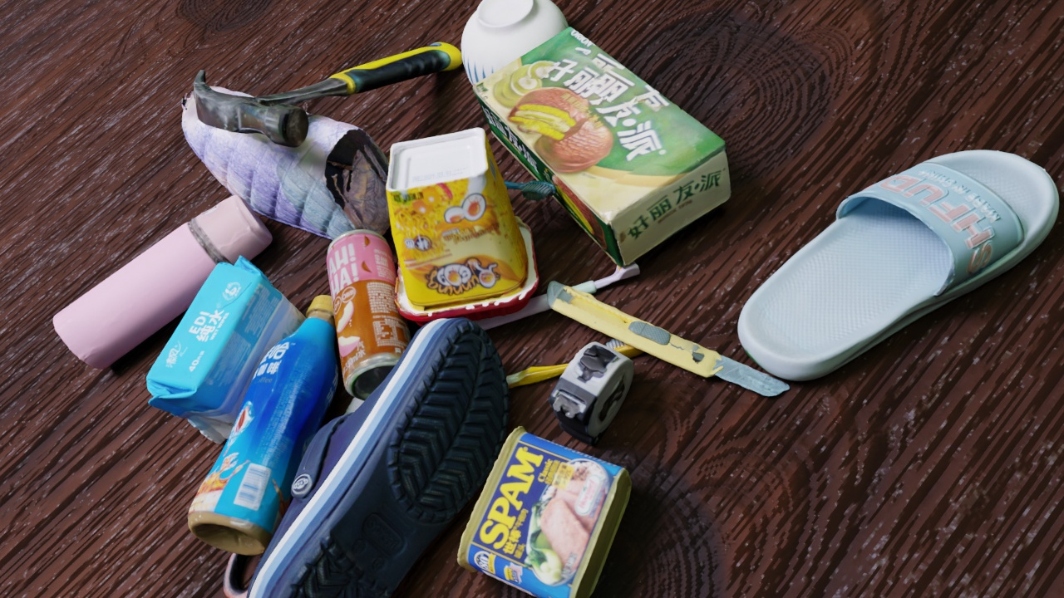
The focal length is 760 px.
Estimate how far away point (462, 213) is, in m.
0.544
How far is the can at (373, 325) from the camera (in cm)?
63.1
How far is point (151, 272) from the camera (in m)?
0.693
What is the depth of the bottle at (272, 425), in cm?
60.2
